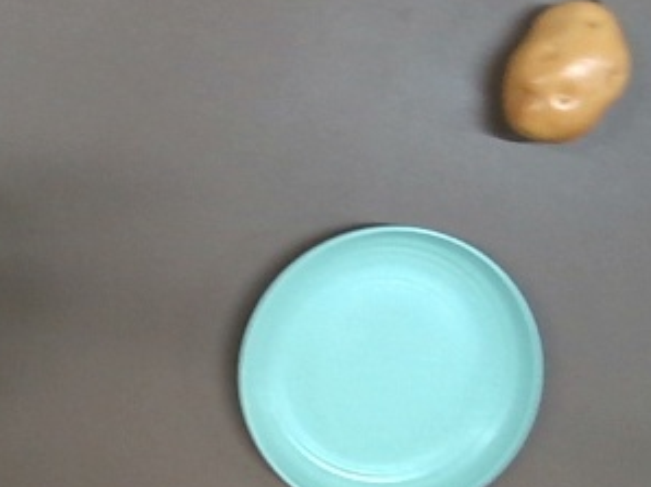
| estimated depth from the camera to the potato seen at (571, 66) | 50.2 cm |
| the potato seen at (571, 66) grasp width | 6.7 cm |
